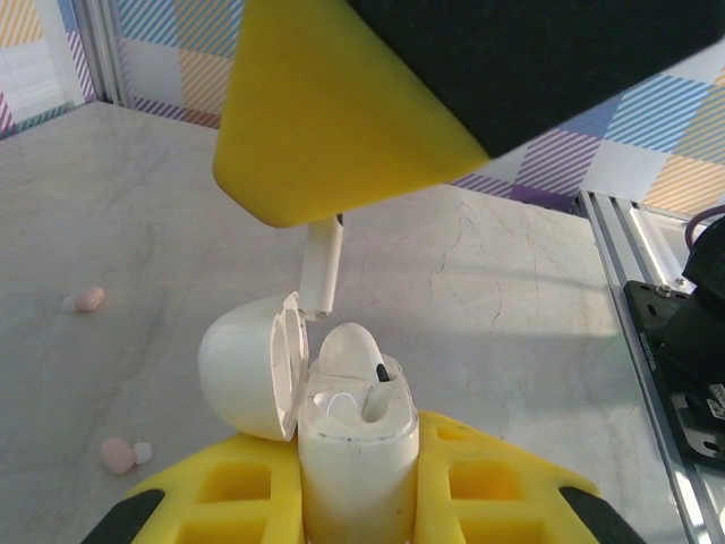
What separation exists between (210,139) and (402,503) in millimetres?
606

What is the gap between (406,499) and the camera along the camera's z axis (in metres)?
0.067

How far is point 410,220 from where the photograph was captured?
50.4cm

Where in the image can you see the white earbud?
(320, 266)

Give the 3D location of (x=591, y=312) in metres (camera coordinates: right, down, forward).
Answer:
(0.224, 0.037, 0.420)

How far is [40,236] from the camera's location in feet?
1.311

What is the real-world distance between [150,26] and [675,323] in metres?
0.750

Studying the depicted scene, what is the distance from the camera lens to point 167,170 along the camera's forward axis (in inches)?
20.43

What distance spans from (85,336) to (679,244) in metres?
0.644

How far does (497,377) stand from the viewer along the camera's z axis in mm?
343

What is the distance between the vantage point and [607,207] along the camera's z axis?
1.966 ft

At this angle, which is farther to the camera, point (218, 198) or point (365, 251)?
point (218, 198)

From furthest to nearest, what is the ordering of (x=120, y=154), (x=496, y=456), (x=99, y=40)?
(x=99, y=40) → (x=120, y=154) → (x=496, y=456)

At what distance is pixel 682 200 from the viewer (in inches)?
23.93

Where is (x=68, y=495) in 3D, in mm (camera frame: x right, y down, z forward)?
(-156, 120, 238)

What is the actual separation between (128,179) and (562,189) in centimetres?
56.9

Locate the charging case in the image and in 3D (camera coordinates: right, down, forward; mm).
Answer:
(357,455), at (0, 26, 63)

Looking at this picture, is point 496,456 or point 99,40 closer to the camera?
point 496,456

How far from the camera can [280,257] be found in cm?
42.1
